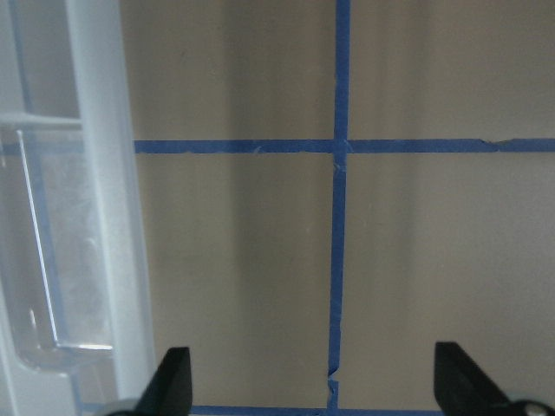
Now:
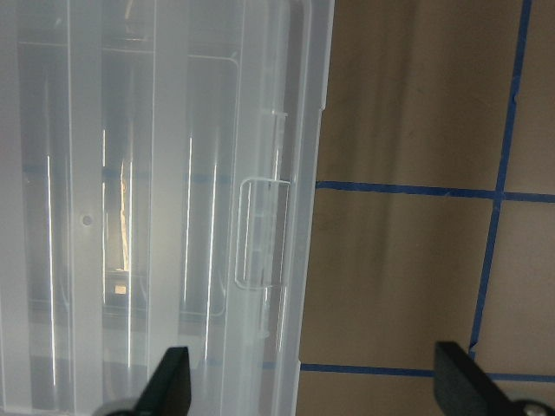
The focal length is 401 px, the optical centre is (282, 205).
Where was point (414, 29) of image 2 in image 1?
out of view
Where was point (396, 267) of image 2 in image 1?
[200, 265]
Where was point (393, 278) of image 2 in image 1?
[198, 282]
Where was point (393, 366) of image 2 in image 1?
[221, 403]
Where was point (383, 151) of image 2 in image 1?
[145, 87]
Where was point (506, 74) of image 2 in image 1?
out of view
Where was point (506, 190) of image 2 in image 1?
[350, 137]
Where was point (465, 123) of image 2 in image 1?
[268, 30]
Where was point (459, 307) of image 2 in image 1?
[303, 319]
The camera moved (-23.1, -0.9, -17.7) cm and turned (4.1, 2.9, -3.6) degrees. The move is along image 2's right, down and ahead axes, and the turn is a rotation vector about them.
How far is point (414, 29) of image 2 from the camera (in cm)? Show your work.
In image 1: out of view, so can't triangulate
Depth ≈ 44.9 cm
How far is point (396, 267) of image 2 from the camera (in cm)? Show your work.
In image 1: (200, 265)
Lens distortion: small
With the camera's turn undone = (200, 265) rotated by (-4.1, -2.9, 3.6) degrees = (173, 290)
Parallax in x = 173 − 396 = -223 px
Pixels from centre = 173 − 282 = -109 px
Depth = (focal length × move right − pixels from centre × move ahead) / parallax = (401 × (-23.1) − (-109) × (-17.7)) / (-223) = (-9263.1 − 1929.3) / (-223) = -11192.4 / (-223) = 50.2 cm
